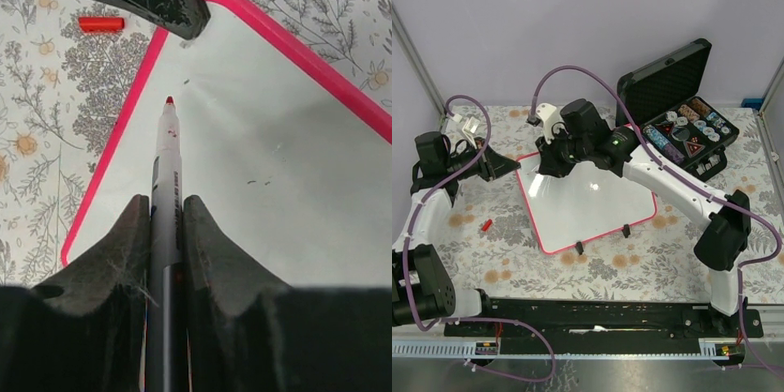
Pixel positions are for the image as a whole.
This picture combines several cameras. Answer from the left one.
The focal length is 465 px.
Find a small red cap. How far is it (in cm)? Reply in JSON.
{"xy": [100, 22], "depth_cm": 42.3}
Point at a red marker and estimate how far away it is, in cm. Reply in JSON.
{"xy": [167, 153], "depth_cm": 16.3}
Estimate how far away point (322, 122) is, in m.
0.17
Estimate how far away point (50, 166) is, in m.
0.42
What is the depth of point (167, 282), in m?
0.10
